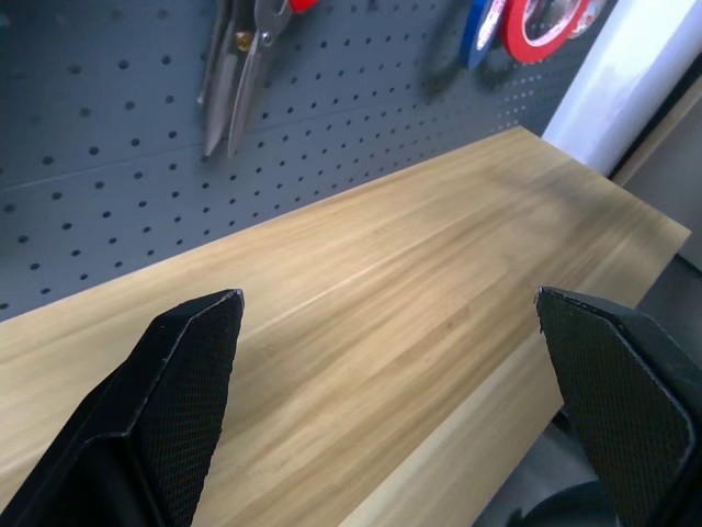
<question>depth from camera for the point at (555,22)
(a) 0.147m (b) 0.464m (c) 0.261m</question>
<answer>b</answer>
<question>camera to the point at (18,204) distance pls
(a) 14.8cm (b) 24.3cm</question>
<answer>b</answer>
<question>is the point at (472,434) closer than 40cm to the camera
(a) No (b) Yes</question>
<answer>b</answer>
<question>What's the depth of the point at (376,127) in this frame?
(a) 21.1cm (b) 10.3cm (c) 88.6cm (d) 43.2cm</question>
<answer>d</answer>
